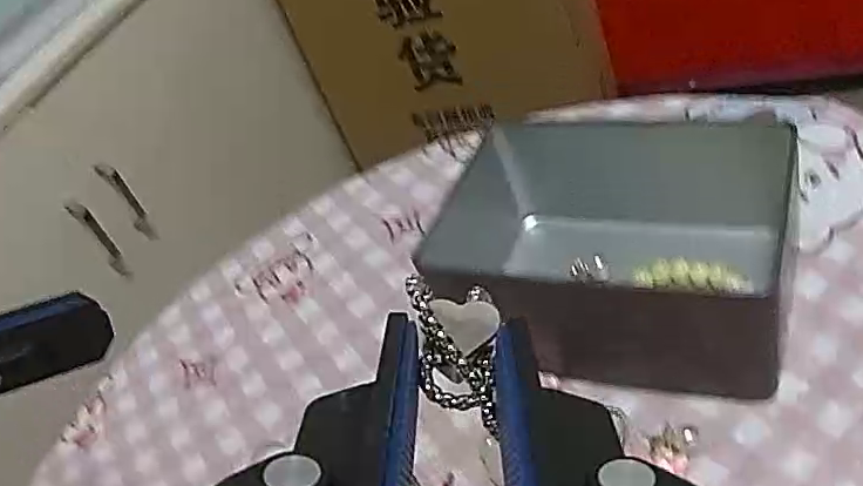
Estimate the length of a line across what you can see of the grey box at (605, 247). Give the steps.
Physical size: about 11.2 cm
Edge pixels: (592, 379), (618, 122)
Apparent size = sqrt((618 - 592)^2 + (379 - 122)^2) = 258 px
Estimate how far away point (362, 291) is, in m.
0.383
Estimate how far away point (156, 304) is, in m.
0.882
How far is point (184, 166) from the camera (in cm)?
96.1
